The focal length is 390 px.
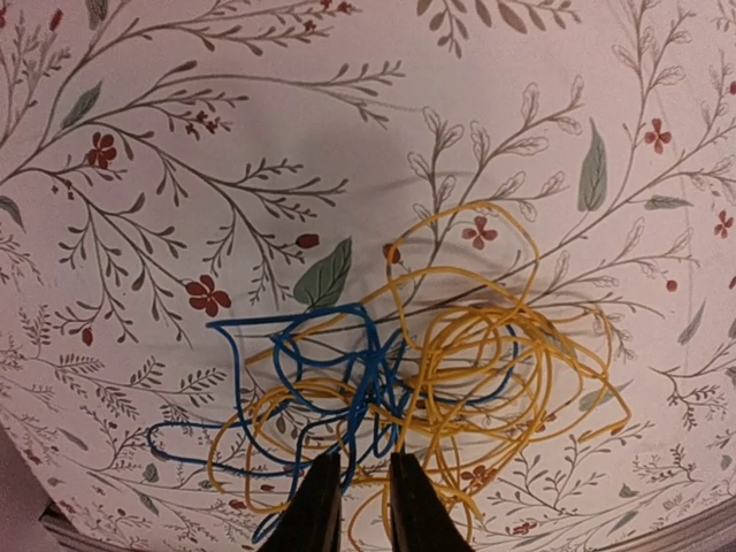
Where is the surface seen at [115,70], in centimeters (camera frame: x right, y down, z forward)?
(-9.8, -7.9, 11.9)

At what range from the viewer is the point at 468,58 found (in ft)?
0.38

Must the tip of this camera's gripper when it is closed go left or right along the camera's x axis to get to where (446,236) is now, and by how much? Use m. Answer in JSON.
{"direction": "right", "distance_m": 0.029}

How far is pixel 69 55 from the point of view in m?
0.12

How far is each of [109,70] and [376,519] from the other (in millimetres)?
264

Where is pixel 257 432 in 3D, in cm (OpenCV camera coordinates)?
(-5.3, 8.0, 17.7)

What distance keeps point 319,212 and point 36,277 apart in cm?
15.5

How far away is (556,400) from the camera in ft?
0.54

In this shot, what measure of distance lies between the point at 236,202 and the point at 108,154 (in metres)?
0.06

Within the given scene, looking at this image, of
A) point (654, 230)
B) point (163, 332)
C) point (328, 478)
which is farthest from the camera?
point (163, 332)

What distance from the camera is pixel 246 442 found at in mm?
180

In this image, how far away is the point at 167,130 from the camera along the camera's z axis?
0.420ft

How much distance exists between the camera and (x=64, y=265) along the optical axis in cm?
14.9

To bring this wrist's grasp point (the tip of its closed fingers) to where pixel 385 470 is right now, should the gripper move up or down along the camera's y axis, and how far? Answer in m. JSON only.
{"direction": "down", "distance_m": 0.051}

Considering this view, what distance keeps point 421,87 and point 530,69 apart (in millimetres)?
40

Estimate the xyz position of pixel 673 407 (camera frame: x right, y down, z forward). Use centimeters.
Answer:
(17.9, 7.9, 16.9)

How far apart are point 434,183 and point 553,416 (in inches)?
5.07

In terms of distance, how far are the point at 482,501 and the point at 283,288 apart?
167 mm

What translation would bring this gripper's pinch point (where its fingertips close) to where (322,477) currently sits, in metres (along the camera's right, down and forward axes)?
(-0.010, -0.006, -0.015)

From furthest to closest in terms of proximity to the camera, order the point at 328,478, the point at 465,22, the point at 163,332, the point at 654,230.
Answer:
the point at 163,332
the point at 654,230
the point at 465,22
the point at 328,478

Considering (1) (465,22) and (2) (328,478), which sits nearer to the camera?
(2) (328,478)

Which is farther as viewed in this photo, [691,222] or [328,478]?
[691,222]

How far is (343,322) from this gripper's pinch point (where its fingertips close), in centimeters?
6.8

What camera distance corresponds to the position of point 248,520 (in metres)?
0.21

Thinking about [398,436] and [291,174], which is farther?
[398,436]

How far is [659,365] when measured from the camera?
0.16 meters

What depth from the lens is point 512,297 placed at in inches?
5.68
